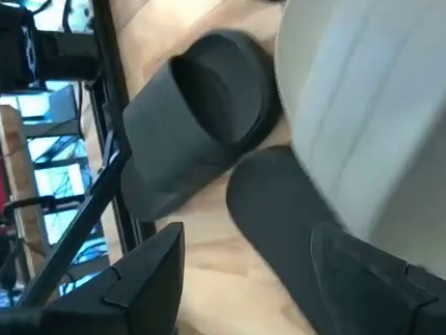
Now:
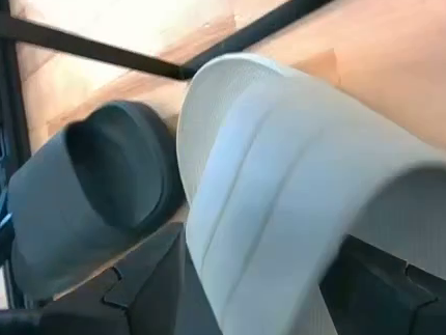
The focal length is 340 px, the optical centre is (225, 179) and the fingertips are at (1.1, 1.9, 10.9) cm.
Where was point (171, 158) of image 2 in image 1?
[269, 75]
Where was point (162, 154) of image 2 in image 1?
[262, 71]
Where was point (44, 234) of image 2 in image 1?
[158, 151]
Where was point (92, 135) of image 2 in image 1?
[192, 66]
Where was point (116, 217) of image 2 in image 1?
[219, 135]
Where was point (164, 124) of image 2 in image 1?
[260, 47]
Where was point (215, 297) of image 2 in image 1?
[325, 174]
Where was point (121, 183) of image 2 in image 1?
[222, 106]
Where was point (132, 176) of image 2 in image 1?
[231, 99]
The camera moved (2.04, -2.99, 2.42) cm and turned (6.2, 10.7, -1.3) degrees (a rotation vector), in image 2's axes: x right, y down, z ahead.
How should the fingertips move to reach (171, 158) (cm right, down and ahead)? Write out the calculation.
Same point in image 1: (269, 75)
Lens distortion: small
With the camera's turn undone = (269, 75) rotated by (-6.2, -10.7, 1.3) degrees = (207, 115)
Shift in y = 115 − 158 = -43 px
Pixels from centre = 115 − 179 = -64 px
Depth = (focal length × move down − pixels from centre × move ahead) ÷ shift = (340 × (-2.99) − (-64) × 2.42) ÷ (-43) = (-1016.6 − (-154.88)) ÷ (-43) = -861.72 ÷ (-43) = 20.0 cm
Right of the camera = (x − centre x) × depth ÷ focal length = (171 − 225) × 20.0 ÷ 340 = -3.2 cm
Down from the camera = (y − centre y) × depth ÷ focal length = (158 − 179) × 20.0 ÷ 340 = -1.2 cm
From the fingertips = (right, down, depth) − fingertips = (-3.2, -1.2, 20.0) − (1.1, 1.9, 10.9) = (-4.3, -3.1, 9.1) cm
Would the fingertips close on that exact spot? no
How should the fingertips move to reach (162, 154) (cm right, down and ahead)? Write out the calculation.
Same point in image 1: (262, 71)
Lens distortion: small
With the camera's turn undone = (262, 71) rotated by (-6.2, -10.7, 1.3) degrees = (200, 111)
Shift in y = 111 − 154 = -43 px
Pixels from centre = 111 − 179 = -68 px
Depth = (focal length × move down − pixels from centre × move ahead) ÷ shift = (340 × (-2.99) − (-68) × 2.42) ÷ (-43) = (-1016.6 − (-164.56)) ÷ (-43) = -852.04 ÷ (-43) = 19.8 cm
Right of the camera = (x − centre x) × depth ÷ focal length = (162 − 225) × 19.8 ÷ 340 = -3.7 cm
Down from the camera = (y − centre y) × depth ÷ focal length = (154 − 179) × 19.8 ÷ 340 = -1.5 cm
From the fingertips = (right, down, depth) − fingertips = (-3.7, -1.5, 19.8) − (1.1, 1.9, 10.9) = (-4.8, -3.4, 8.9) cm
Would the fingertips close on that exact spot? no
